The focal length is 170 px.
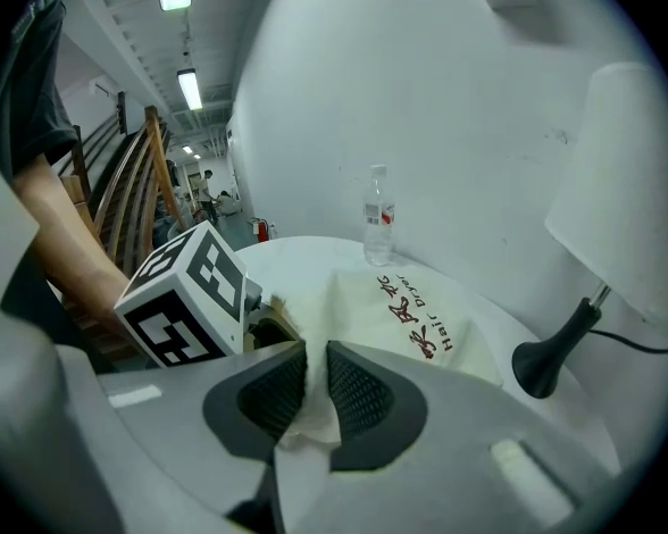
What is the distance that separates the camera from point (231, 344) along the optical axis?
0.08m

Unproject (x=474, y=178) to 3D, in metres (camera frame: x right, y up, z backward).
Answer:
(0.255, 0.154, -0.243)

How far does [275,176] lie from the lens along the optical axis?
3.740ft

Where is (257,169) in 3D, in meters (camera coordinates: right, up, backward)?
(-0.788, 1.009, -1.534)

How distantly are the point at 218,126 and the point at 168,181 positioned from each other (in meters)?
1.94

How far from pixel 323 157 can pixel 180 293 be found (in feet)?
2.23

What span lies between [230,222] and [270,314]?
391.8cm

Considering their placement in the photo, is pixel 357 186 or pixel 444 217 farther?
pixel 357 186

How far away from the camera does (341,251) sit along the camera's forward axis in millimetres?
488

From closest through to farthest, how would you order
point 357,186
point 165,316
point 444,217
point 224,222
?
point 165,316, point 444,217, point 357,186, point 224,222

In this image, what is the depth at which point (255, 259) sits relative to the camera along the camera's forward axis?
0.48m

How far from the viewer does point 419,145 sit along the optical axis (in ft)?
0.98

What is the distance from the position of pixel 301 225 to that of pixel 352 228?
48.8 cm

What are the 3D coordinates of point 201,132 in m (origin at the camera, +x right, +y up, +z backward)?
(-2.819, 2.896, -2.487)

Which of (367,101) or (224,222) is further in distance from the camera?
(224,222)

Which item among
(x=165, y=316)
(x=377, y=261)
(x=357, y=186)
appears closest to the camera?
(x=165, y=316)

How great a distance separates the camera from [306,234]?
992 mm

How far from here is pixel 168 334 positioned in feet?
0.24

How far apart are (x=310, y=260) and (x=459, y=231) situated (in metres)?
0.36

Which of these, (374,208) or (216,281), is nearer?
(216,281)

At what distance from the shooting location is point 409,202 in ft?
1.25

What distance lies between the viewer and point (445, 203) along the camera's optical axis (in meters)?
0.31

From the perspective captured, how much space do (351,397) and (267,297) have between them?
0.31 m
